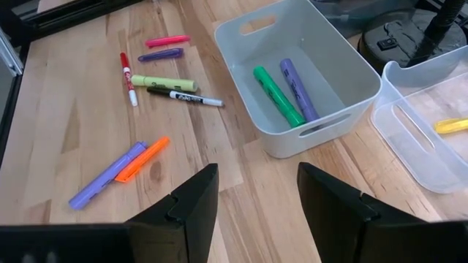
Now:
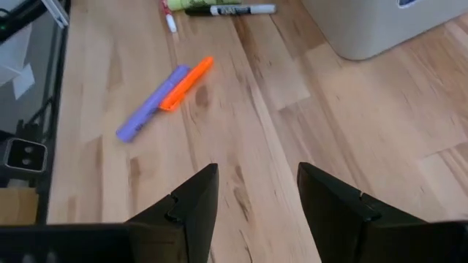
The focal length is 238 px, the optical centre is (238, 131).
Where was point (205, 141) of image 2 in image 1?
hidden
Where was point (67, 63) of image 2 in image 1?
[17, 115]
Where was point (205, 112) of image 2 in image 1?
[157, 186]
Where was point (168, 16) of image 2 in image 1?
[131, 91]
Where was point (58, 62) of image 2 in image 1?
[5, 113]
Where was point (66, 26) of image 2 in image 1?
[19, 75]
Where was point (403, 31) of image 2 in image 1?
[306, 145]
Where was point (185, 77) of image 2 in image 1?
[142, 152]
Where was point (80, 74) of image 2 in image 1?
[31, 131]
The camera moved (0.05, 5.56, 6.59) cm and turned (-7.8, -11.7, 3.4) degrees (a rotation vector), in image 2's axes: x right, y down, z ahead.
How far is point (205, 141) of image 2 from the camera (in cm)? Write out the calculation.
In image 1: hidden, so can't triangulate
Estimated depth ≈ 25.6 cm
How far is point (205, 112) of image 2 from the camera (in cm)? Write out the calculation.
In image 1: (157, 186)
Lens distortion: small
Without the rotation = (157, 186) rotated by (7.8, 11.7, -3.4) degrees = (212, 154)
Disparity in y = 154 - 112 = 42 px
Pixels from centre = 154 - 131 = 23 px
Depth = (focal length × move down - pixels from centre × move ahead) / disparity = (238 × 5.56 - 23 × 6.59) / 42 = (1323.28 - 151.57) / 42 = 1171.71 / 42 = 27.9 cm
